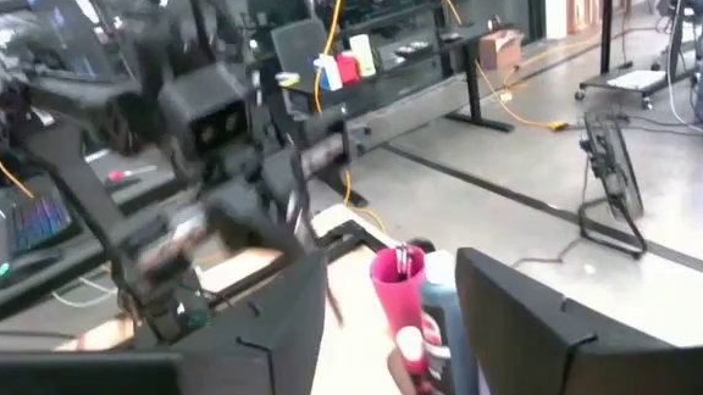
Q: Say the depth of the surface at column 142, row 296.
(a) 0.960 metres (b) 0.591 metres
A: b
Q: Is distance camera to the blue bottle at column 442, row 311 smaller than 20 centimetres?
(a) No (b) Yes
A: a
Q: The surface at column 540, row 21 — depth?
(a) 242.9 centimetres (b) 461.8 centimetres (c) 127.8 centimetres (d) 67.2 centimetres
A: b
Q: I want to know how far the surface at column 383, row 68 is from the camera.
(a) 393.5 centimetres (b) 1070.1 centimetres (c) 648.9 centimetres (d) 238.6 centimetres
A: d
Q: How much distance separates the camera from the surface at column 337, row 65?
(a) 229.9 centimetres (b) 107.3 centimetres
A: a
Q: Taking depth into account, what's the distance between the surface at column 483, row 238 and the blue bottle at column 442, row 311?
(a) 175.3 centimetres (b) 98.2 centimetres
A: a
